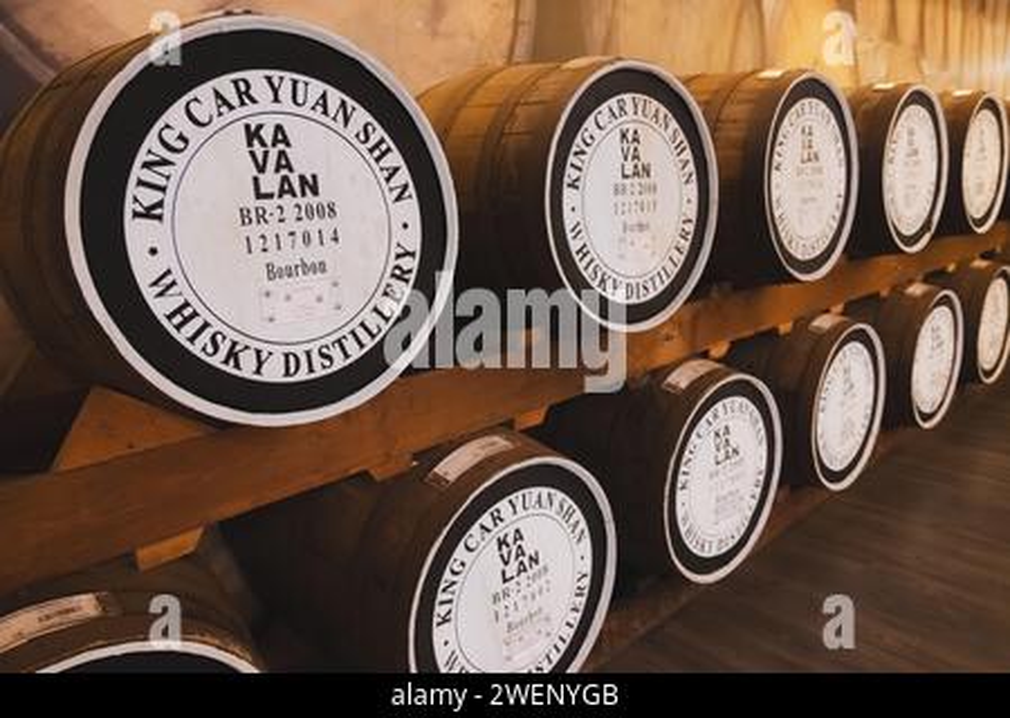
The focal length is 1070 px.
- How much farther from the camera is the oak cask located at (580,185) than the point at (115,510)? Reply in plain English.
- The distance from the camera to the oak cask located at (580,185) exceeds that to the point at (115,510) by 44 cm.
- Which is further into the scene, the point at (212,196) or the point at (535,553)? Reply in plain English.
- Between the point at (212,196) and the point at (535,553), the one lying at greater depth is the point at (535,553).
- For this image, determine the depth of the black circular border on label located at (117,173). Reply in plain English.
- The distance between the lens and the black circular border on label located at (117,173) is 149 cm.
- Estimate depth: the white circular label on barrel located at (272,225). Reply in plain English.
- The white circular label on barrel located at (272,225) appears at a camera distance of 165 cm.
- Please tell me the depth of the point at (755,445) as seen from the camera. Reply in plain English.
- The point at (755,445) appears at a camera distance of 280 cm.
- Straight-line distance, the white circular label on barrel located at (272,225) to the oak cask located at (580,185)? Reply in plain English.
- The actual distance between the white circular label on barrel located at (272,225) and the oak cask located at (580,185) is close to 70 cm.
